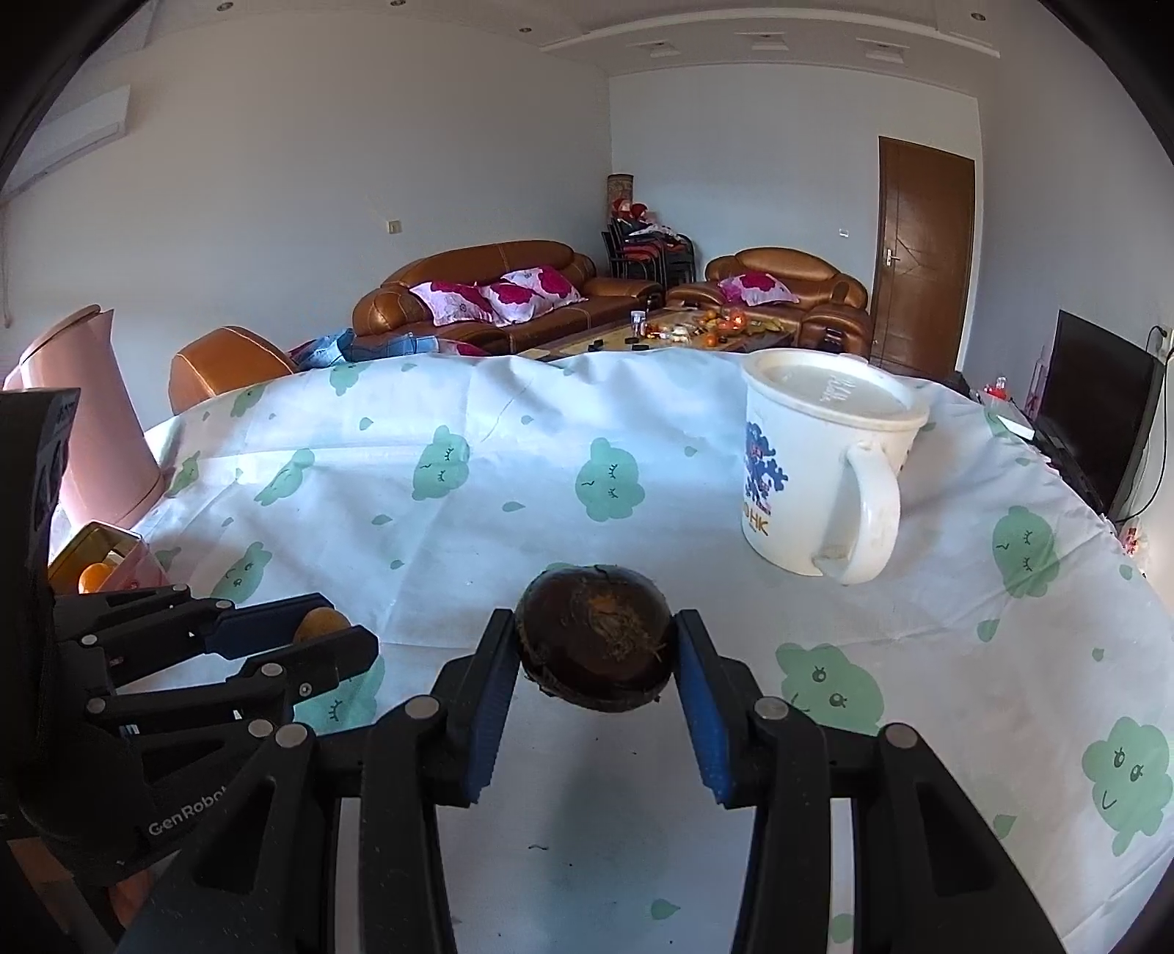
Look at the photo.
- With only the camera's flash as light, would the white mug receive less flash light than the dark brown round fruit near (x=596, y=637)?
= yes
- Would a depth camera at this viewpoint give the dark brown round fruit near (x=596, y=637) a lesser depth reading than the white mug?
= yes
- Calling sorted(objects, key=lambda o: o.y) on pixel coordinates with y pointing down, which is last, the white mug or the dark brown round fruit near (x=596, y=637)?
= the dark brown round fruit
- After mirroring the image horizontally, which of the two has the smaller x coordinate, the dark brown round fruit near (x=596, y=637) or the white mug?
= the white mug
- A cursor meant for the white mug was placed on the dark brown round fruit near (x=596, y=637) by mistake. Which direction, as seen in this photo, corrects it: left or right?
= right
